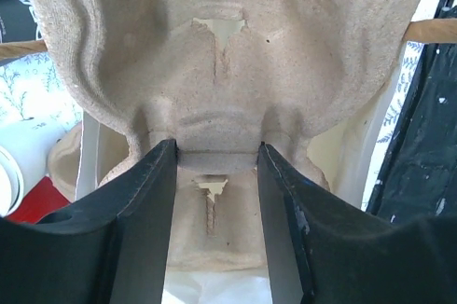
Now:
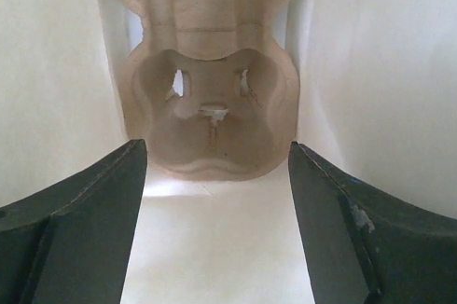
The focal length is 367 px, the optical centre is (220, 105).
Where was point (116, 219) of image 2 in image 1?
on the gripper
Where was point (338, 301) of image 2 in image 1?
on the gripper
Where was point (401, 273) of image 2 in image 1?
on the gripper
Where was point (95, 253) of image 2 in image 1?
on the gripper
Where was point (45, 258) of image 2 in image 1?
on the gripper
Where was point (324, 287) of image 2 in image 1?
on the gripper
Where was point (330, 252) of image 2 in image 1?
on the gripper
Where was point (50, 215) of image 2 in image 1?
on the gripper
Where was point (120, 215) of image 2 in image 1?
on the gripper
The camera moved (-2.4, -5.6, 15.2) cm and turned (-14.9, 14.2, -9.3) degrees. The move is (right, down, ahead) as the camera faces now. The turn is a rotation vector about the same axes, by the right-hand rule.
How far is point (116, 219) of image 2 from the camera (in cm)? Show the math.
In image 1: it moves with the camera, so can't triangulate
Depth ≈ 11.0 cm
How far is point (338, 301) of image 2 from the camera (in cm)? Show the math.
In image 1: it moves with the camera, so can't triangulate
Depth ≈ 8.9 cm
